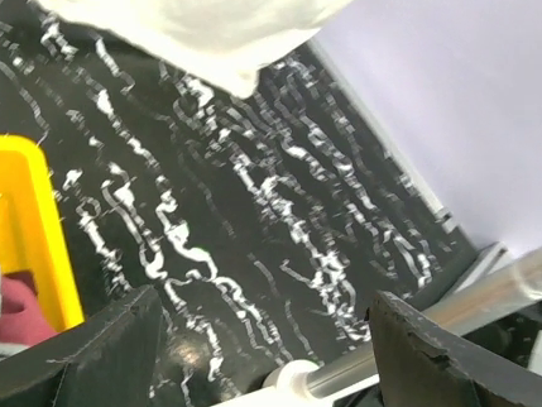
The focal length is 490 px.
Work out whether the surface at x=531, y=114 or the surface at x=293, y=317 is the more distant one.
the surface at x=531, y=114
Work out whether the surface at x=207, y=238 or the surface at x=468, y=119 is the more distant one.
the surface at x=468, y=119
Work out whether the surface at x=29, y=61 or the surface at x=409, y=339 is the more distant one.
the surface at x=29, y=61
